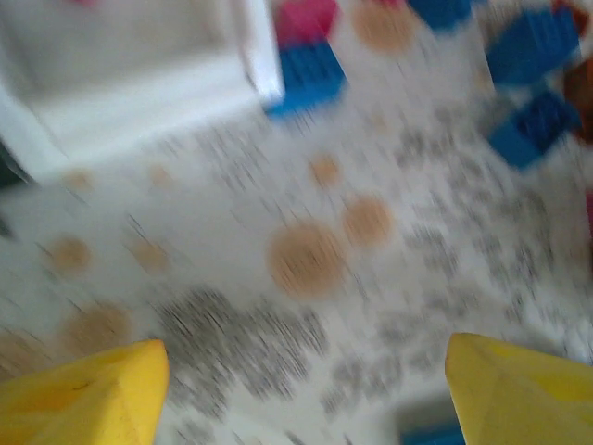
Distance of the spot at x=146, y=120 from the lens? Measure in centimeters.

16.1

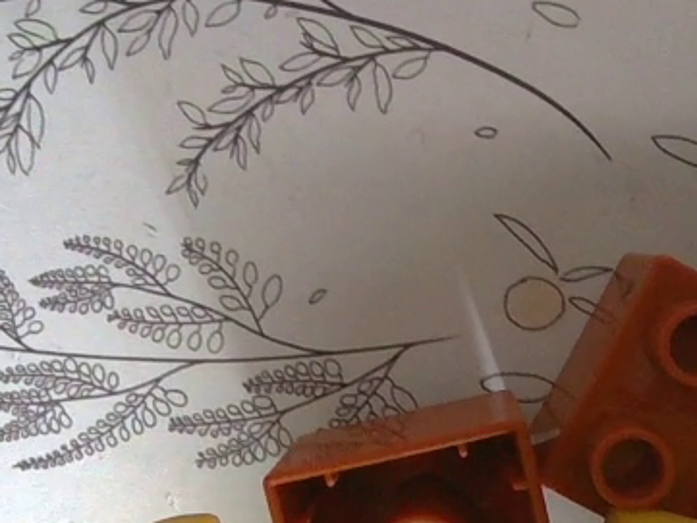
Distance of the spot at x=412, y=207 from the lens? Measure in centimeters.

10.9

